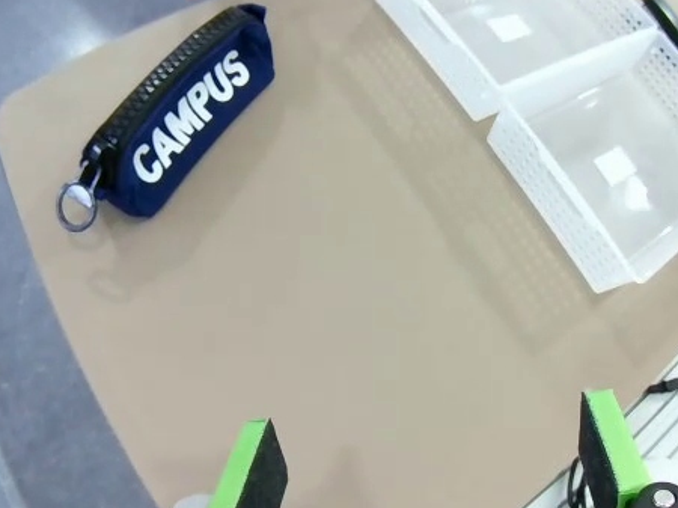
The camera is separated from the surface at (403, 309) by 0.466 m.
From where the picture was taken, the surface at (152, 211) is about 0.457 m away.
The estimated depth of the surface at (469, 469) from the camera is 0.425 m.
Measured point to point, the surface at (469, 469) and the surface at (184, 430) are 0.236 m apart.
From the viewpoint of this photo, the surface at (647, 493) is 0.084 m away.
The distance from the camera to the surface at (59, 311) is 0.425 m.
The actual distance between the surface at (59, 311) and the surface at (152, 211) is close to 0.119 m.
